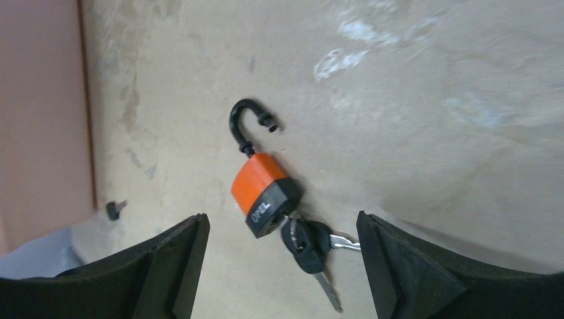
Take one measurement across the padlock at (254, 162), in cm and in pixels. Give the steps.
Actual span ≈ 9.0 cm
Edges: (233, 106), (278, 223)
Apparent span = √((278 − 233)² + (223 − 106)²) = 125 px
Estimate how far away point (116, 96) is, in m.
0.340
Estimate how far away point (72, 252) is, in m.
0.589
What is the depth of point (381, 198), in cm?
16.0
